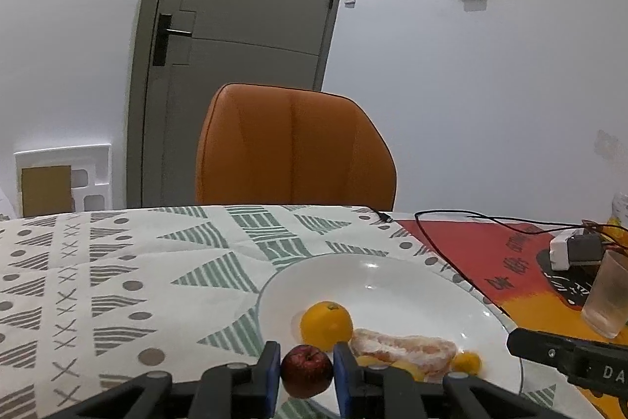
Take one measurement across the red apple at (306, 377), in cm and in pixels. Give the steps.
True span ≈ 2.1 cm
Endpoints: (306, 344), (306, 399)
Span in the image = 399 − 344 = 55 px
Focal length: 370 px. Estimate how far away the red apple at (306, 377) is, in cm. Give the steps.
Depth = focal length × true span / span in the image = 370 × 2.1 / 55 = 14.1 cm
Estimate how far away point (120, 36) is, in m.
1.142
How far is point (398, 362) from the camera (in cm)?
24.9
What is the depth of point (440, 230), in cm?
57.4
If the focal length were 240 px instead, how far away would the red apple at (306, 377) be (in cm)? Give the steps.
Depth = focal length × true span / span in the image = 240 × 2.1 / 55 = 9.2 cm
